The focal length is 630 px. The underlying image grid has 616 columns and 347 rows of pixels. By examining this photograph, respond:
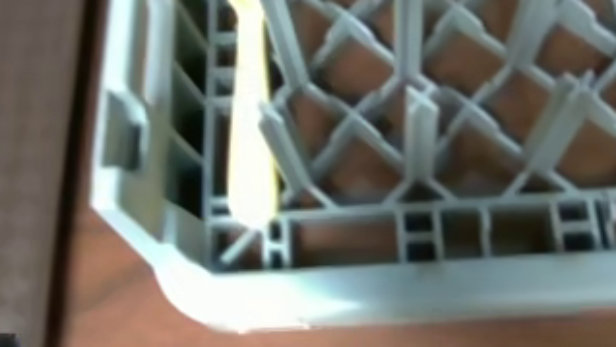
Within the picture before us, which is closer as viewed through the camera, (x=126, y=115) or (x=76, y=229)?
(x=126, y=115)

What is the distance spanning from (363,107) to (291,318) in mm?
99

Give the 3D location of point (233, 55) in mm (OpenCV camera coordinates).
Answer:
(-38, -61, 324)

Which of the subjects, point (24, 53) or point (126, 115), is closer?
point (126, 115)

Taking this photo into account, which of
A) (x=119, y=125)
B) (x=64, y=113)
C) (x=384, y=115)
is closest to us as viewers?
(x=119, y=125)

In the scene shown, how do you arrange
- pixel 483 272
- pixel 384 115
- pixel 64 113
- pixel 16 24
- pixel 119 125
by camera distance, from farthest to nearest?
pixel 16 24
pixel 64 113
pixel 384 115
pixel 483 272
pixel 119 125

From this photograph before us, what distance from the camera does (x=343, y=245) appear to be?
29.0 centimetres

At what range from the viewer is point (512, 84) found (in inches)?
11.99

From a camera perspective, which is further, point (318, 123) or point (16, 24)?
point (16, 24)

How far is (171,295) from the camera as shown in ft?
0.866

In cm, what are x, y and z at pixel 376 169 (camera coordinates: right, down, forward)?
(3.3, -0.2, 30.1)

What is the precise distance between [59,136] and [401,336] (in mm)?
200

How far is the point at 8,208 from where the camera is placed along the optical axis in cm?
32.0

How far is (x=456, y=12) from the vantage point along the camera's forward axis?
0.984 ft

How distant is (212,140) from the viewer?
30.3 centimetres

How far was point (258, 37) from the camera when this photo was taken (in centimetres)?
30.4

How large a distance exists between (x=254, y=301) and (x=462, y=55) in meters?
0.157

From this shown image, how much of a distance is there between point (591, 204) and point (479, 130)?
6.0 cm

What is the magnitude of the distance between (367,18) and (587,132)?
4.76 inches

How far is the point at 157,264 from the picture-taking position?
259 millimetres

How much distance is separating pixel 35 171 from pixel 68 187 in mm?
19

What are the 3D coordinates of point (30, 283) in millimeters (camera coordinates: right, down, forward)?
(-133, 53, 306)

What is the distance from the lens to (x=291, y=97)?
31.2 cm
